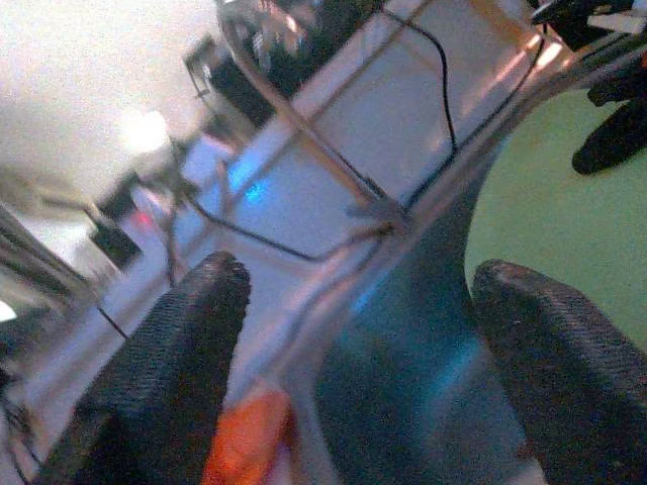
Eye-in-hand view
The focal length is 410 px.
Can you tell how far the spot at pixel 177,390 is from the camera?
2.5 in.
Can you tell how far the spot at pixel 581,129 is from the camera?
11.7 in.
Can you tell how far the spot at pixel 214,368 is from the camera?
3.1 in.
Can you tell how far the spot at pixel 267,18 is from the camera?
13.8 in.
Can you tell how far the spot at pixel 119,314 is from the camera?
21.4 in.
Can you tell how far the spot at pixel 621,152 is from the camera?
10.4 in.
